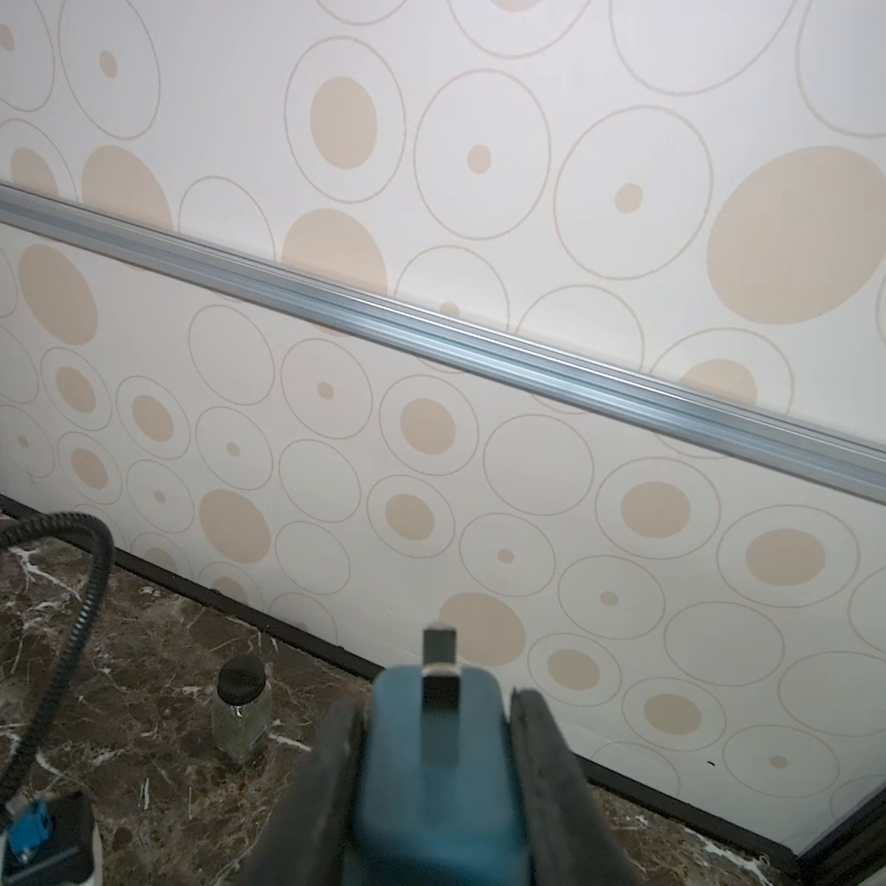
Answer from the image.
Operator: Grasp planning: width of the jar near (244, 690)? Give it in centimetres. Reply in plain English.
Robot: Width-wise, the jar near (244, 690) comes in at 5.5 centimetres.
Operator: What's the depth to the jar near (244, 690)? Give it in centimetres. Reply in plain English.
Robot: Relative to the camera, the jar near (244, 690) sits at a depth of 46.2 centimetres.
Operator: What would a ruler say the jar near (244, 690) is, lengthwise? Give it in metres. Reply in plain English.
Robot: The estimated length of the jar near (244, 690) is 0.110 metres.
